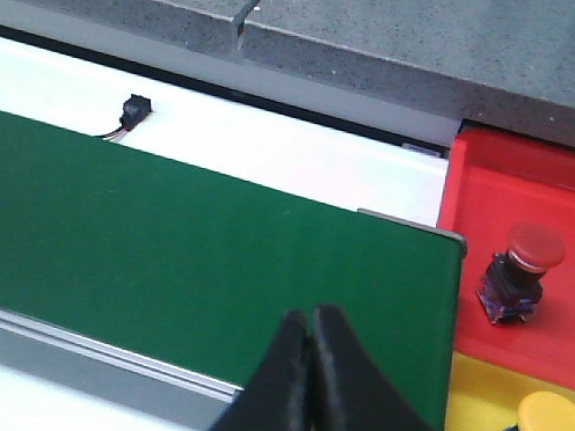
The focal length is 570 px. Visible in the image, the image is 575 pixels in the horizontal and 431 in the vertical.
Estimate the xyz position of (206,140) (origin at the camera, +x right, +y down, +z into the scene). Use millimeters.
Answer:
(-76, -71, 542)

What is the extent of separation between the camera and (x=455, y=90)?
19.60 inches

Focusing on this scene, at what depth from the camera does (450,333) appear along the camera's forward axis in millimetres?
342

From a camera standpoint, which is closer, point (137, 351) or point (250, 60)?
point (137, 351)

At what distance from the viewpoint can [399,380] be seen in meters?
0.316

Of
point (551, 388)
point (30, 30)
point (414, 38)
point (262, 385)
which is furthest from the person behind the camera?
point (30, 30)

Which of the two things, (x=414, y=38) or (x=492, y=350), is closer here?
(x=492, y=350)

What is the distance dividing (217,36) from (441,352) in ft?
1.163

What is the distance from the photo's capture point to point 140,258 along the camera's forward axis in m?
0.356

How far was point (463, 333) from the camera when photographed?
0.416m

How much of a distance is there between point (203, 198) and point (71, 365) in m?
0.137

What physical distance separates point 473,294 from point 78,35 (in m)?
0.467

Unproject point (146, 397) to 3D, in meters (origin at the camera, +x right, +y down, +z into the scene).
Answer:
(-0.089, 0.116, 0.371)

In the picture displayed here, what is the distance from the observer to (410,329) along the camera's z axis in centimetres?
33.9

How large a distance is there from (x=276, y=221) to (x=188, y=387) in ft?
0.403

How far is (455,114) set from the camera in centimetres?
51.5

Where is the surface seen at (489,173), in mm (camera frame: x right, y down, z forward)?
(195, -41, 545)

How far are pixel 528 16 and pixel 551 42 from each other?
52 millimetres

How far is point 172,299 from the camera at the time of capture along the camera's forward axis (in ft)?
1.112

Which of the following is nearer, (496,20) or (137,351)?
(137,351)

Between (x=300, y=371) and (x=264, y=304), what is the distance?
0.256 m

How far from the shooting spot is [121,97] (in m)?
0.573

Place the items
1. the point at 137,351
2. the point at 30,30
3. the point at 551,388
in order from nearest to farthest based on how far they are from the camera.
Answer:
the point at 137,351
the point at 551,388
the point at 30,30
